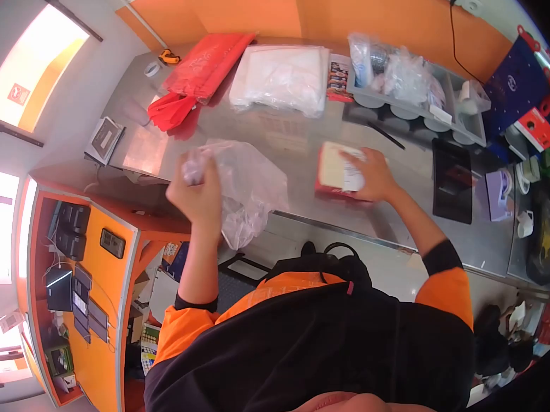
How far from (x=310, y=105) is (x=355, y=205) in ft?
1.040

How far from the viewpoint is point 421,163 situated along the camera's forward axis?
644 mm

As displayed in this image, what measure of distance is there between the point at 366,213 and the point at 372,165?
204 millimetres

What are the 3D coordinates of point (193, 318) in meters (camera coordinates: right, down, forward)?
(-0.129, 0.182, 0.301)

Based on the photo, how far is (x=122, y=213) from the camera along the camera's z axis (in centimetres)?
126.2

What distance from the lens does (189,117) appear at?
0.717 m

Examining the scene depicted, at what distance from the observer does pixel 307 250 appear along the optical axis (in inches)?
52.30

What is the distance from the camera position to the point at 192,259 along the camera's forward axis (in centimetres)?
32.9

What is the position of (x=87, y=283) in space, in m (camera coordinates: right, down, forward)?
(-0.845, 0.348, 0.663)

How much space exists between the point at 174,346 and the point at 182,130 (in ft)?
2.427

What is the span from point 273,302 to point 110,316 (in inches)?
33.12

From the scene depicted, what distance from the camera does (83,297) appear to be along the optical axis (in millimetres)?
669

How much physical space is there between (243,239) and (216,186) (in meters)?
0.159

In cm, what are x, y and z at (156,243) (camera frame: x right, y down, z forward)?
(-50.9, 16.2, 83.5)

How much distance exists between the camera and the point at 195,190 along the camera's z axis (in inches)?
10.65

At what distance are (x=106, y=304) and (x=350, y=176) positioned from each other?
1.023 meters

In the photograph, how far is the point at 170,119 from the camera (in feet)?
2.162

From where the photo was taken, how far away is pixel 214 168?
10.67 inches
